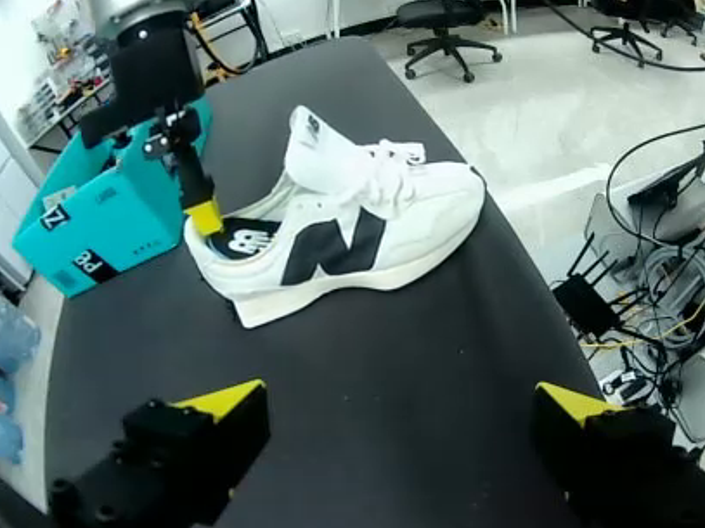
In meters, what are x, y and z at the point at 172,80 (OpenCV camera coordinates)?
(-0.134, -0.130, 0.217)

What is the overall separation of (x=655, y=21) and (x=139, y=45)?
10.145 ft

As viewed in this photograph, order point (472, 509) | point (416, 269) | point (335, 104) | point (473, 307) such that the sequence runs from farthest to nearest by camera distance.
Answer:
point (335, 104)
point (416, 269)
point (473, 307)
point (472, 509)

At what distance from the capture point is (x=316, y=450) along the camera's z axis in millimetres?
280

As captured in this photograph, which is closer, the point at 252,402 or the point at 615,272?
the point at 252,402

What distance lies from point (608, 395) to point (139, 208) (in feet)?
3.464

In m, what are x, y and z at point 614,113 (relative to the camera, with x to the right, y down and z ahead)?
(1.421, -0.848, 1.512)

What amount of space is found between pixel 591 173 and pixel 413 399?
4.995ft

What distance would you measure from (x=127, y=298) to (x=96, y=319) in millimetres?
74

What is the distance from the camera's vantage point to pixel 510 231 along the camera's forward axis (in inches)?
13.99

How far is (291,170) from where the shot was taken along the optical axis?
0.273 metres

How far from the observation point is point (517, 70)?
76.51 inches

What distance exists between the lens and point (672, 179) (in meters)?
0.619

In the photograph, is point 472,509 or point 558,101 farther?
point 558,101

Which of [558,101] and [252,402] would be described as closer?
[252,402]

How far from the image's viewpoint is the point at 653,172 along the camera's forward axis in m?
1.225

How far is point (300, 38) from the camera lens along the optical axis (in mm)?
2851

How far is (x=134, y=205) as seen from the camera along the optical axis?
1.347 feet

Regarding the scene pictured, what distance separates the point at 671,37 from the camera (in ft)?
6.453

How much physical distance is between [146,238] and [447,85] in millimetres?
2042

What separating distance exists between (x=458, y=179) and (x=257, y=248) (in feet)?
0.671

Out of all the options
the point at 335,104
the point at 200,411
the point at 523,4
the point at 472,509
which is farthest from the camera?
the point at 523,4

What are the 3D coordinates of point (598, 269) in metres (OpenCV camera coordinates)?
(0.723, 0.017, 0.905)
